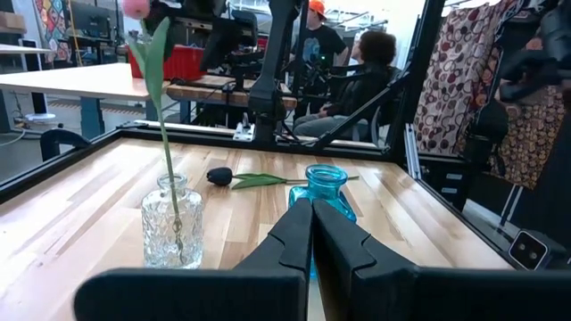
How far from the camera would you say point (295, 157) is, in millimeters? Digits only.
734
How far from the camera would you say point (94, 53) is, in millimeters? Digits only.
4446
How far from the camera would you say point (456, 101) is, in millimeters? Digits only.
2800
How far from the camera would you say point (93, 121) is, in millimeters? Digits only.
1550
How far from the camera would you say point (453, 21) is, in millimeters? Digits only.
2991
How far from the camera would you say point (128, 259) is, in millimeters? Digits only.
330
